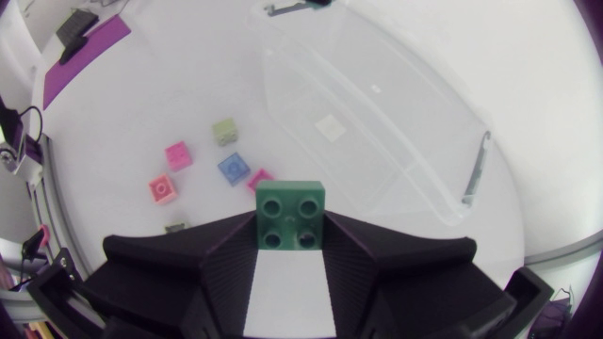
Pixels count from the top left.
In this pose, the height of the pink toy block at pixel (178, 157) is 2.2 cm.
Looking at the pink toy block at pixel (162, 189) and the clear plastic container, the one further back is the pink toy block.
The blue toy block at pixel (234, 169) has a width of 3.1 cm.
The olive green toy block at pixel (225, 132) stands 3.1 cm high.
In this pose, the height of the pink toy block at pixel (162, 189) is 2.1 cm.
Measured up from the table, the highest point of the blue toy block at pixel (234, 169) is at 2.2 cm.
